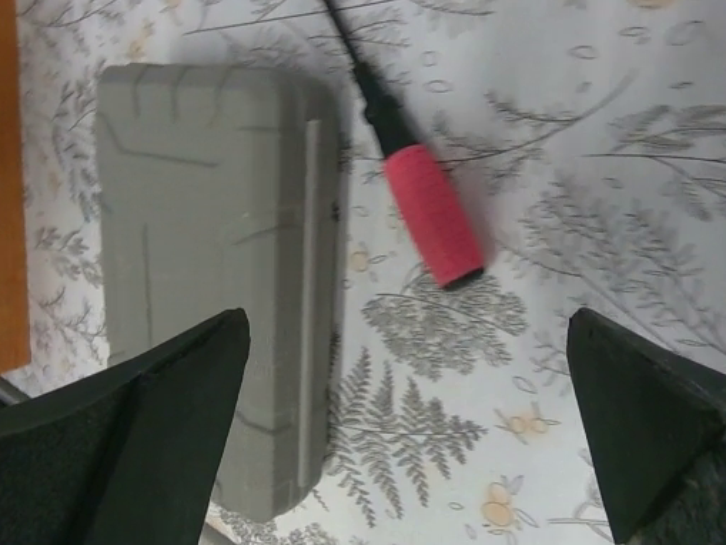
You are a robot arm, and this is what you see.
Which way should the camera pan to push the grey plastic case at [218, 156] further from the centre of the view, left or right?
Answer:
right
To tow the grey plastic case at [218, 156] further from the centre of the photo, which side of it should the rope be tied to, right or left?
Answer:
left
